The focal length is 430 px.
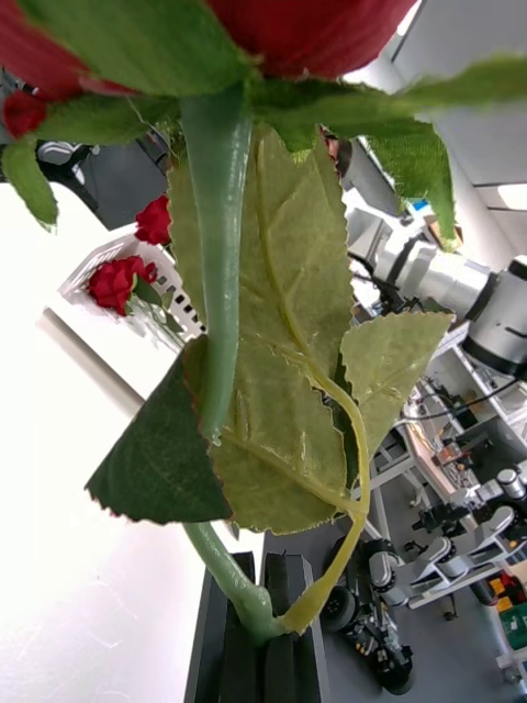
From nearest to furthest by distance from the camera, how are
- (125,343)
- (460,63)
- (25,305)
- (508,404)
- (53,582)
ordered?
1. (53,582)
2. (25,305)
3. (125,343)
4. (460,63)
5. (508,404)

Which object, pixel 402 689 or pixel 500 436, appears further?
pixel 500 436

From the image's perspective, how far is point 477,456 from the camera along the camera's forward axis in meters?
2.976

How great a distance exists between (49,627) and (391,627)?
2283 mm

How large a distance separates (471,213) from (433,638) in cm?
459.4

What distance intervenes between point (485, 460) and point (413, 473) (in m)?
2.250

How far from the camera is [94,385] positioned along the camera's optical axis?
615mm

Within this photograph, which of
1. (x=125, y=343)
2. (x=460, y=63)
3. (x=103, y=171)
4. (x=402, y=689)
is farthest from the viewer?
(x=460, y=63)

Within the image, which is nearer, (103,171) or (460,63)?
(103,171)

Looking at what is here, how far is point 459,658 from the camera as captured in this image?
3.207 meters

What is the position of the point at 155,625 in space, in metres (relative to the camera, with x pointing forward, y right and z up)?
(0.460, -0.114, -0.296)

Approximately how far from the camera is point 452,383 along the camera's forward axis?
5432 mm

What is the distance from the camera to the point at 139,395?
684 millimetres

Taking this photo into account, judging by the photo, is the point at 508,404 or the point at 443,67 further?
the point at 508,404

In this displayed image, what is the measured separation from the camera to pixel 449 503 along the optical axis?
2052 millimetres

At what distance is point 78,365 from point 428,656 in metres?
3.277

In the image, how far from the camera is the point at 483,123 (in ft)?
14.374

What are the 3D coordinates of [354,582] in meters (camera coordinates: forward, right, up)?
(2.209, 0.480, -1.195)

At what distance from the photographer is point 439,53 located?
13.825 feet

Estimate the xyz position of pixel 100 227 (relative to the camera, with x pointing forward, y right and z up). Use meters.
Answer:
(0.936, -0.351, 0.271)

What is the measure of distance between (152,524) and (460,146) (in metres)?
5.697

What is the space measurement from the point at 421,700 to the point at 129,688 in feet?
9.177

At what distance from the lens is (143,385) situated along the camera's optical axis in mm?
691
